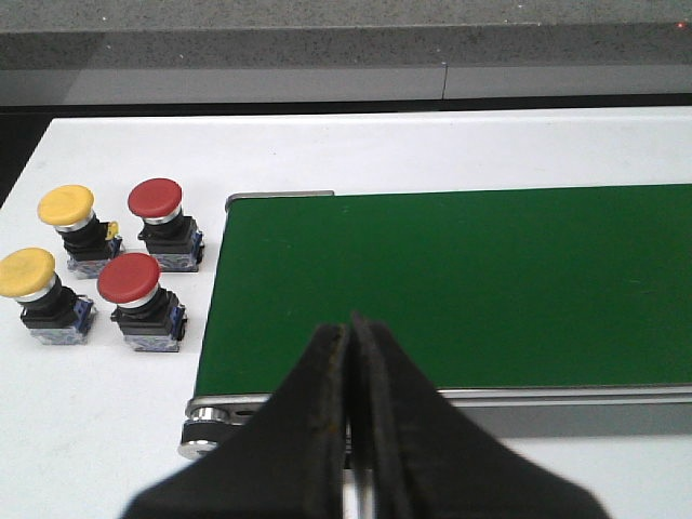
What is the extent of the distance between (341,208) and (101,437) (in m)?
0.217

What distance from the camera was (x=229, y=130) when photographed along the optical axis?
545 millimetres

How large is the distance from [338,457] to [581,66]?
536mm

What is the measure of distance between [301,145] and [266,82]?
2.92 inches

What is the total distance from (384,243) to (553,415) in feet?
0.483

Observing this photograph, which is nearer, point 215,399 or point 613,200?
point 215,399

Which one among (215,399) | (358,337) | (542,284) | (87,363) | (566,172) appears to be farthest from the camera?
(566,172)

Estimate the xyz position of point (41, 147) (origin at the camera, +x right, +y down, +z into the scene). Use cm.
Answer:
(-30.5, -8.8, 53.5)

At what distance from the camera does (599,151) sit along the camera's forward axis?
0.508m

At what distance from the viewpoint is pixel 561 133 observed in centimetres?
52.7

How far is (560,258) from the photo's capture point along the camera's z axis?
34.0cm

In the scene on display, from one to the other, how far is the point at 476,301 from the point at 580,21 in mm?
308

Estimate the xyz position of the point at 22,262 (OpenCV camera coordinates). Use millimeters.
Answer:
(-208, 17, 343)

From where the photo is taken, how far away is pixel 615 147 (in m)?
0.511

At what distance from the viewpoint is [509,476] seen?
0.199 feet

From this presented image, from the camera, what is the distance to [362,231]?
1.184 feet

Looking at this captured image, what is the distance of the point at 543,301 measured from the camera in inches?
12.60

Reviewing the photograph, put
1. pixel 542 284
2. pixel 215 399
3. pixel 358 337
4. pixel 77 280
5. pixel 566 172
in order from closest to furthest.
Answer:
pixel 358 337, pixel 215 399, pixel 542 284, pixel 77 280, pixel 566 172

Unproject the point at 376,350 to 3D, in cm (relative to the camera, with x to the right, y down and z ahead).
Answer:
(0.5, 2.1, 9.6)

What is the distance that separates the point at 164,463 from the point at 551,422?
0.240 m

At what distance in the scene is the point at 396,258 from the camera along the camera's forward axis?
34.5 cm

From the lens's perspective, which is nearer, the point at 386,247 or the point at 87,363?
the point at 386,247

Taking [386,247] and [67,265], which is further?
[67,265]
